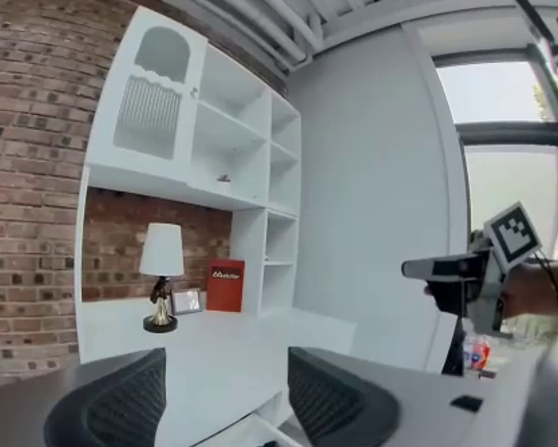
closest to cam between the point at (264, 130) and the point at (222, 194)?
point at (222, 194)

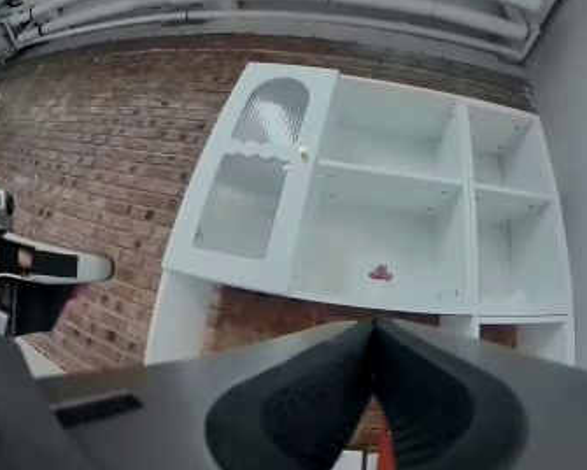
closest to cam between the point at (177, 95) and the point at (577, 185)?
point at (577, 185)

